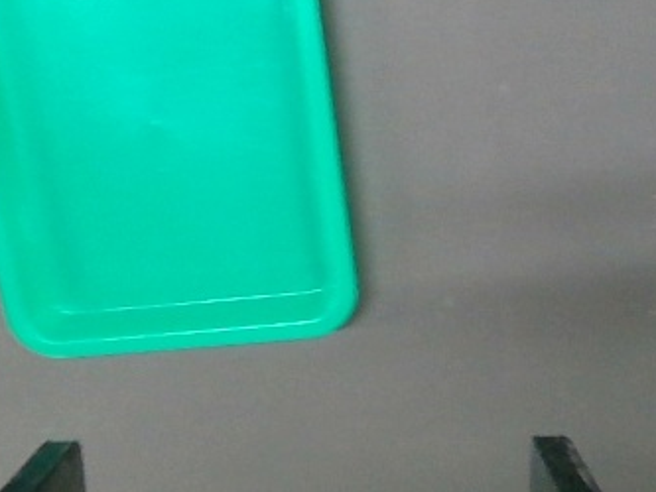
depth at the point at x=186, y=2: 52.1 centimetres
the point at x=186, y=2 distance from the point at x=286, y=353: 26.9 centimetres
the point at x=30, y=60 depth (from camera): 54.7 centimetres
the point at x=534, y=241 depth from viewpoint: 54.2 centimetres
